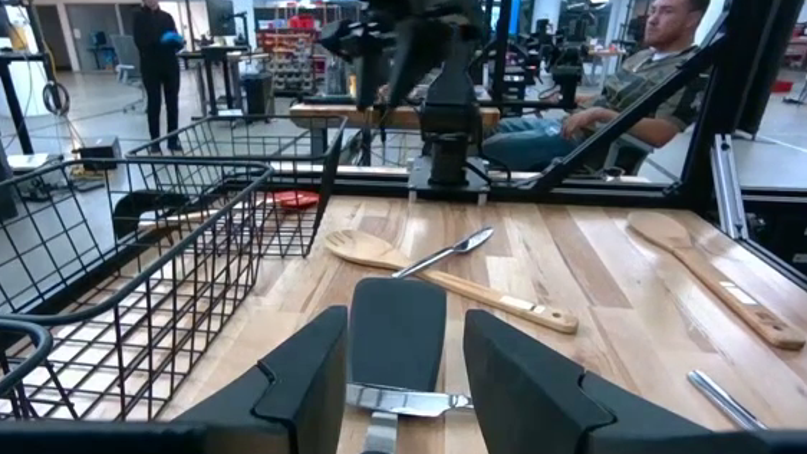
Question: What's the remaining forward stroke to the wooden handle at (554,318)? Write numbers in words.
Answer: two hundred forty-two millimetres

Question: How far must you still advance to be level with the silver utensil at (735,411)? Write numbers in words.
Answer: one hundred forty millimetres

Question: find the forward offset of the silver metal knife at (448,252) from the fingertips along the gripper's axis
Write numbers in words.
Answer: three hundred sixty-one millimetres

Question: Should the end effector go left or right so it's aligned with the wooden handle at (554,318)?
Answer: right

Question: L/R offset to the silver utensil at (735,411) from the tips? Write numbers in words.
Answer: two hundred sixteen millimetres right

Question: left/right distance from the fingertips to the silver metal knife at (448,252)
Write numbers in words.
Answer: sixty-nine millimetres right

